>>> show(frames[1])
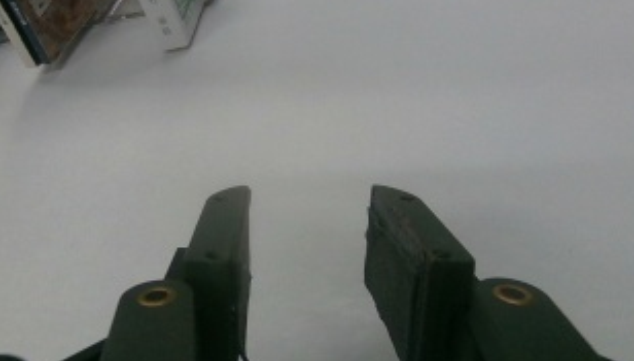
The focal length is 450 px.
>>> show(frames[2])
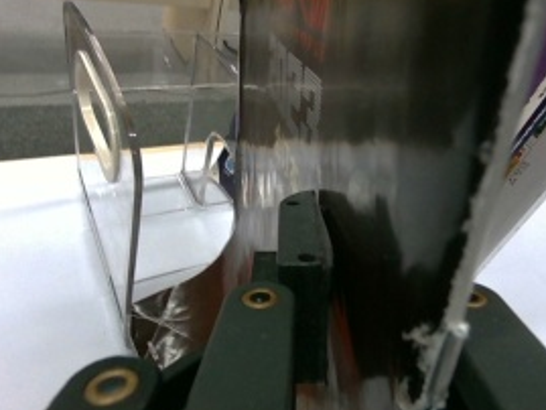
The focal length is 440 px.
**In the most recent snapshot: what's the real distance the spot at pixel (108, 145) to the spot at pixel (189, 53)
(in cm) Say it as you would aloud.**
twelve centimetres

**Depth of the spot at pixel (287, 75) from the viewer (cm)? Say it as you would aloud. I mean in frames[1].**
twenty-one centimetres

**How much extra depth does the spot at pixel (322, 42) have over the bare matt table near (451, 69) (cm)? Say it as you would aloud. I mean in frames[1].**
three centimetres

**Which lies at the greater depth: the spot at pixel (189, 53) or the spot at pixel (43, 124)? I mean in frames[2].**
the spot at pixel (43, 124)

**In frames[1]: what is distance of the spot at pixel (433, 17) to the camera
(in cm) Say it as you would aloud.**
twenty-two centimetres

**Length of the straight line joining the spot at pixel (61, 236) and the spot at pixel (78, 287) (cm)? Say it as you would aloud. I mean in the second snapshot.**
four centimetres

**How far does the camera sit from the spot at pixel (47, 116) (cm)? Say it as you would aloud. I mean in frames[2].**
one hundred forty-four centimetres

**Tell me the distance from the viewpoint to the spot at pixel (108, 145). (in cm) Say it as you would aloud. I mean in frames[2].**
twenty-one centimetres

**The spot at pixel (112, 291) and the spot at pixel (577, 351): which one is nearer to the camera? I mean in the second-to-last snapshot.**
the spot at pixel (577, 351)

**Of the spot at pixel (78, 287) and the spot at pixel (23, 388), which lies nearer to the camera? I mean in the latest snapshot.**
the spot at pixel (23, 388)

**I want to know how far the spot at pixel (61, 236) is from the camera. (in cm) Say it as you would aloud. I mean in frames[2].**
thirty-one centimetres

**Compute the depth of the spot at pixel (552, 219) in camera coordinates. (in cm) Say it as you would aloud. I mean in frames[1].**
fourteen centimetres

